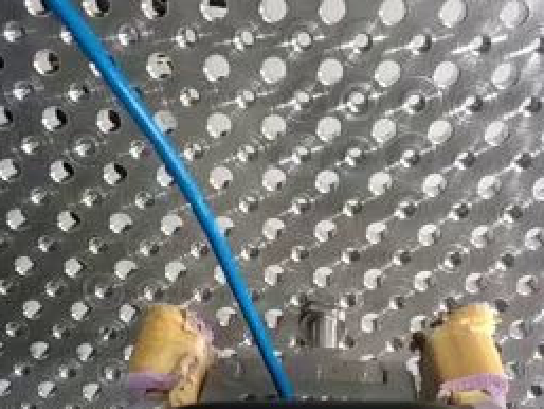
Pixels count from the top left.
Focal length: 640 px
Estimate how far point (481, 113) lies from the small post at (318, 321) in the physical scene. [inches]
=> 3.9 in
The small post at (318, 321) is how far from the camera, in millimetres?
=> 250 mm
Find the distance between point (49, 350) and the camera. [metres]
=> 0.276 m
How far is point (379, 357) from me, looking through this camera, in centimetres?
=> 25.8 cm
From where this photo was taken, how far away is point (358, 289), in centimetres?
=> 25.1 cm
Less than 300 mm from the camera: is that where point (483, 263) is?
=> yes
